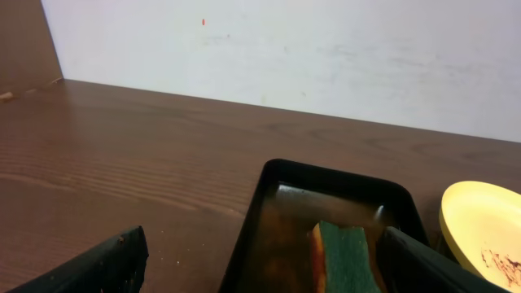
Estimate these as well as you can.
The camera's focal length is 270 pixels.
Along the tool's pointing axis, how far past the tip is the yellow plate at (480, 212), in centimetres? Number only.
19.3
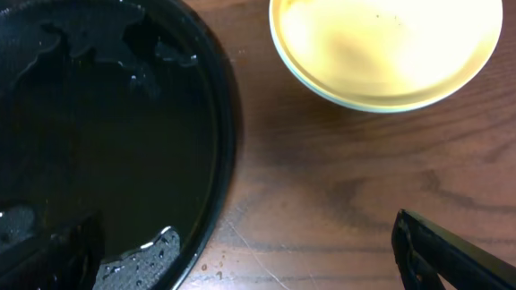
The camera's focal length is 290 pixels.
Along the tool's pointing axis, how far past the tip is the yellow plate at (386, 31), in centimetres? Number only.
19.8
